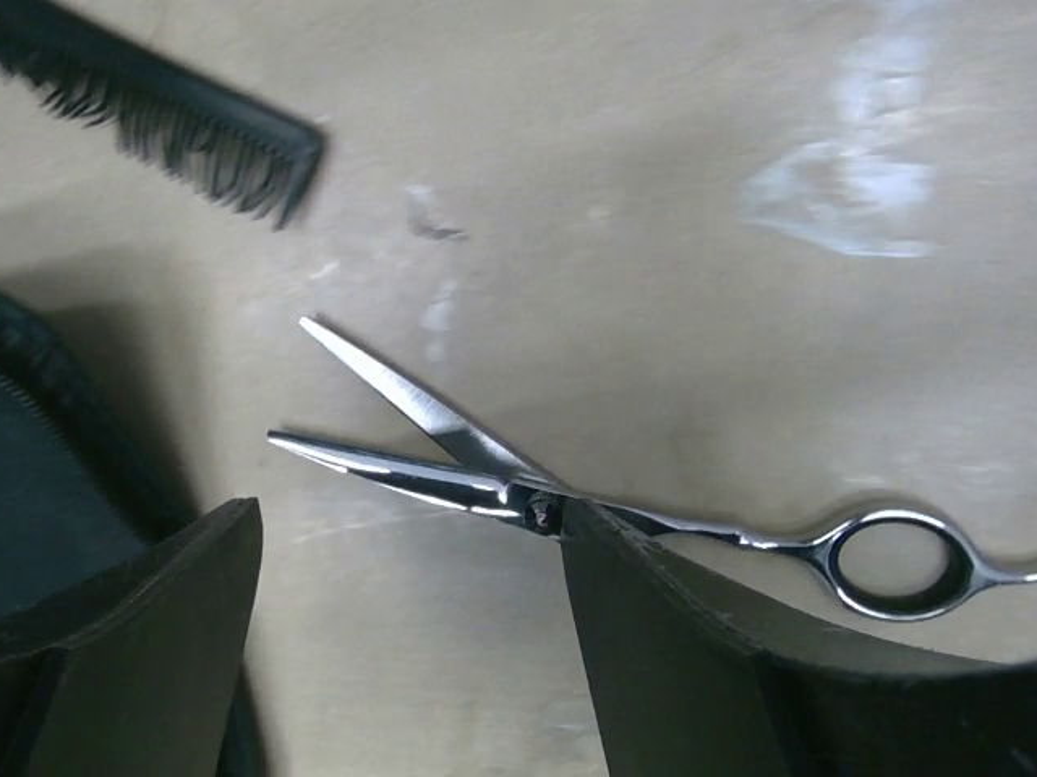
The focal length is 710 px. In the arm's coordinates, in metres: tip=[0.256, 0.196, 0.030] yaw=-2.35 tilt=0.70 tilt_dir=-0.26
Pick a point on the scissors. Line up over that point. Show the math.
Scissors: pixel (498, 486)
Where the gripper would land: (445, 488)
Error right in the image ≈ 0.013 m
Error up in the image ≈ 0.003 m
Image right, in the arm's axes = (cos(yaw), sin(yaw)) = (cos(-2.35), sin(-2.35)) = (-0.703, -0.711)
Image up, in the arm's axes = (-sin(yaw), cos(yaw)) = (0.711, -0.703)
Move = error right * image right + error up * image up = 0.013 * (-0.703, -0.711) + 0.003 * (0.711, -0.703) = (-0.007, -0.011) m
New position = tip + move = (0.256, 0.196) + (-0.007, -0.011) = (0.249, 0.185) m
Length of the move = sqrt((-0.007)^2 + (-0.011)^2) = 0.013 m
Lined up already (within 0.02 m)? 0.013 < 0.02, so yes
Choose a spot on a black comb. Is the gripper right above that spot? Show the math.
Black comb: pixel (226, 144)
Where the gripper would land: (445, 488)
Error right in the image ≈ -0.054 m
Error up in the image ≈ 0.080 m
Image right, in the arm's axes = (cos(yaw), sin(yaw)) = (cos(-2.35), sin(-2.35)) = (-0.703, -0.711)
Image up, in the arm's axes = (-sin(yaw), cos(yaw)) = (0.711, -0.703)
Move = error right * image right + error up * image up = -0.054 * (-0.703, -0.711) + 0.080 * (0.711, -0.703) = (0.095, -0.018) m
New position = tip + move = (0.256, 0.196) + (0.095, -0.018) = (0.351, 0.178) m
Length of the move = sqrt(0.095^2 + (-0.018)^2) = 0.097 m
Lined up (within 0.02 m)? 0.097 >= 0.02, so no
